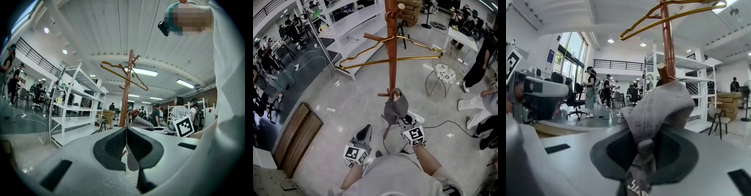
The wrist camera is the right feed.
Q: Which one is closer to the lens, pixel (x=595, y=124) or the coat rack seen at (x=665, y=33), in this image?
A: the coat rack seen at (x=665, y=33)
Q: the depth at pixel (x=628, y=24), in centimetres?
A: roughly 159.7 cm
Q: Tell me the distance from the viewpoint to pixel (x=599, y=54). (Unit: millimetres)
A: roughly 6041 mm
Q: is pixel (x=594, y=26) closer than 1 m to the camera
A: no
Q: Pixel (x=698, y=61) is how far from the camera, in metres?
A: roughly 1.408 m
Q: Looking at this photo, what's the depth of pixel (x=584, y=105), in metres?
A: roughly 2.543 m
